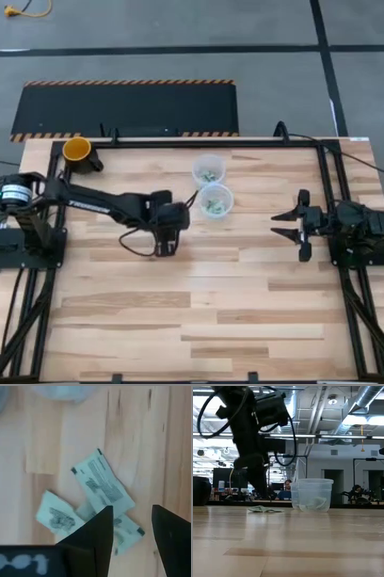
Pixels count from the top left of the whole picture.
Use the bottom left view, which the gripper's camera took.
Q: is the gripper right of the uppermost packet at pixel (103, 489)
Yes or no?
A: yes
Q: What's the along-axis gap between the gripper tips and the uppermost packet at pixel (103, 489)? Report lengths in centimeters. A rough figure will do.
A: 4 cm
